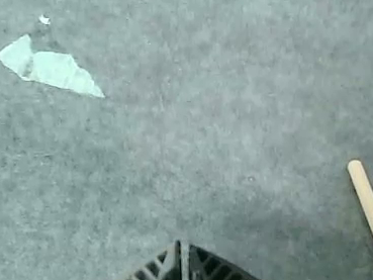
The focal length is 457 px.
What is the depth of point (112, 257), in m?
0.15
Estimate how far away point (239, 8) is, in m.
0.17
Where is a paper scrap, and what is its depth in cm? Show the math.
Pixel: (46, 65)
Edges: (4, 47), (103, 94)
Size in the image = √((103 − 4)² + (94 − 47)²) = 110 px
Actual size ≈ 3.8 cm
Distance from the camera = focal length × actual size ÷ size in the image = 457 × 3.8 ÷ 110 = 15.8 cm
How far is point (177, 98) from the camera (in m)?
0.16
